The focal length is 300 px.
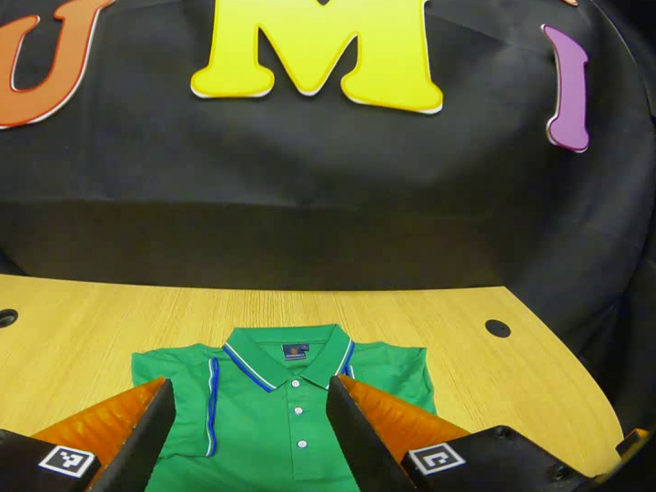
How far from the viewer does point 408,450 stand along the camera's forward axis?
0.067 metres

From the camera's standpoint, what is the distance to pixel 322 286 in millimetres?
501

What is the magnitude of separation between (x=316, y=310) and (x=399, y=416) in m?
0.390

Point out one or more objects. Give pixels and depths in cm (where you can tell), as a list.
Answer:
- wooden table (79, 334): 30.2 cm
- green polo shirt (261, 479)

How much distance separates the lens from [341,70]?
12.40 inches

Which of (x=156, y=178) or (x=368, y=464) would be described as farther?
(x=156, y=178)

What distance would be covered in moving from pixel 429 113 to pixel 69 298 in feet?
2.247

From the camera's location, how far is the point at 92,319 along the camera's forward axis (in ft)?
1.106

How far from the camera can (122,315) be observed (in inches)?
14.47

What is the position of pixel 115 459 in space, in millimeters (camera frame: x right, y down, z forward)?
(-58, 73, 46)

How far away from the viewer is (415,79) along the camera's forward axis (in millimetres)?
336

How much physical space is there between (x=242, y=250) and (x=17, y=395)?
0.424 meters

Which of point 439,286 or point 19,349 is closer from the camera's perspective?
point 19,349

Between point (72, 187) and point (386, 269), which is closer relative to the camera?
point (72, 187)

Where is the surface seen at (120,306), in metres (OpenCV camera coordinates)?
(-0.339, 0.110, 0.382)

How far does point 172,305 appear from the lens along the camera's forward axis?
417 millimetres

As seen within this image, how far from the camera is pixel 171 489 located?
5.79 inches

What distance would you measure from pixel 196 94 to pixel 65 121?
19.8 centimetres
